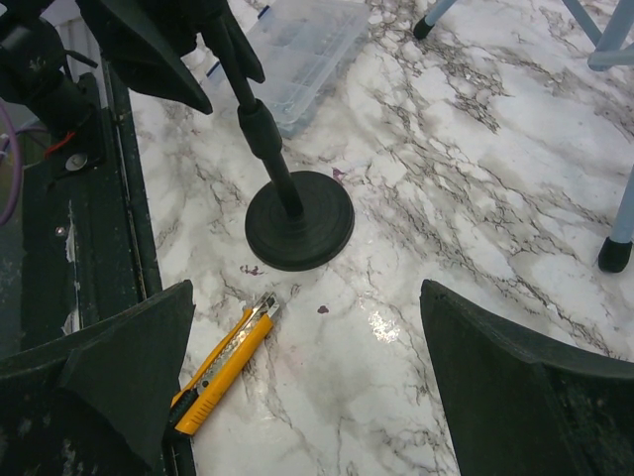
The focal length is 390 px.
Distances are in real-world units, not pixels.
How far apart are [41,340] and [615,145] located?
23.32 inches

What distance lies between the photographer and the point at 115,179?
18.47 inches

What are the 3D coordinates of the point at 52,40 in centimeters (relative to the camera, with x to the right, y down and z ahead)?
(-30.7, -23.0, 43.9)

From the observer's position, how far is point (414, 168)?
15.74 inches

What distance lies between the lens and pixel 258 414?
1.023 ft

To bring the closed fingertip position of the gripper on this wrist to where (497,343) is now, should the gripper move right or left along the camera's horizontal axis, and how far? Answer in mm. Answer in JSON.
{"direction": "right", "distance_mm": 45}

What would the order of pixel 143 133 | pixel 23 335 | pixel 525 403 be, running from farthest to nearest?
pixel 143 133, pixel 23 335, pixel 525 403

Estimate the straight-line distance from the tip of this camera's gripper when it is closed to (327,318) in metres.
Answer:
0.197

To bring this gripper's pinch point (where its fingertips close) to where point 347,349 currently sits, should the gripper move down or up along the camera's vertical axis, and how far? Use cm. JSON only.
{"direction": "down", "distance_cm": 7.1}

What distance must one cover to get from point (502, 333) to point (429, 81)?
1.410 ft

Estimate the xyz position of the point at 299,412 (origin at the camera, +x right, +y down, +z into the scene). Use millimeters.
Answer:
(-16, 136, 307)

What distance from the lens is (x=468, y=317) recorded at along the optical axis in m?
0.103

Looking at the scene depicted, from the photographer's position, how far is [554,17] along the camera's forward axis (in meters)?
0.471

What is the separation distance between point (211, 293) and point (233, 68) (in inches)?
8.41

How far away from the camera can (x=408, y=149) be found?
413mm

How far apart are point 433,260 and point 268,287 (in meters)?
0.153

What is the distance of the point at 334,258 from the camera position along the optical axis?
14.46 inches

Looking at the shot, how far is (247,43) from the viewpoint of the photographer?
0.238 metres

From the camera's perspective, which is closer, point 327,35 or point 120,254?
point 120,254

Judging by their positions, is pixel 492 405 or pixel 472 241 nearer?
pixel 492 405

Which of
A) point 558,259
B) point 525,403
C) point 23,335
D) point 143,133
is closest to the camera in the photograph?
point 525,403

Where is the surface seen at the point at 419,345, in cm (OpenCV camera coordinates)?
(8.1, 8.5, 31.5)

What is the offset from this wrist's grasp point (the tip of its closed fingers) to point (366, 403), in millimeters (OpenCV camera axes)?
(42, 107, 152)

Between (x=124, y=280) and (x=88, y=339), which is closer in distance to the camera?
(x=88, y=339)

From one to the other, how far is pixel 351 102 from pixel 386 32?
5.31 inches

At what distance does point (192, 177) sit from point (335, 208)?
0.185 meters

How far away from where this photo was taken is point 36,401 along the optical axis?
0.068 m
